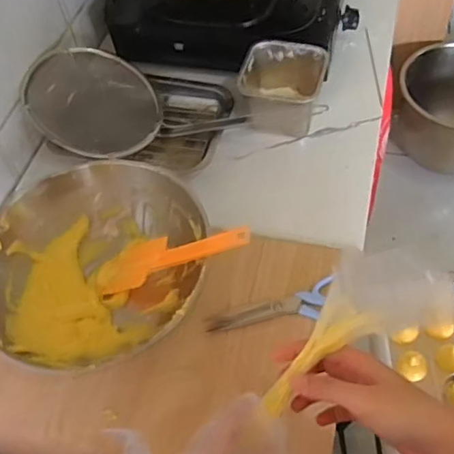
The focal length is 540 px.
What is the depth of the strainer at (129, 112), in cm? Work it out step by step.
Endpoints: (20, 87), (247, 119)
Physical size ≈ 34.0 cm
Size in pixels = √((247 − 20)² + (119 − 87)²) = 229 px
Depth = focal length × physical size / size in pixels = 540 × 34.0 / 229 = 80.2 cm
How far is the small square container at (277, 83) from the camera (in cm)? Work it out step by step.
Endpoints: (283, 41), (283, 135)
Physical size ≈ 14.0 cm
Size in pixels = 135 − 41 = 94 px
Depth = focal length × physical size / size in pixels = 540 × 14.0 / 94 = 80.4 cm
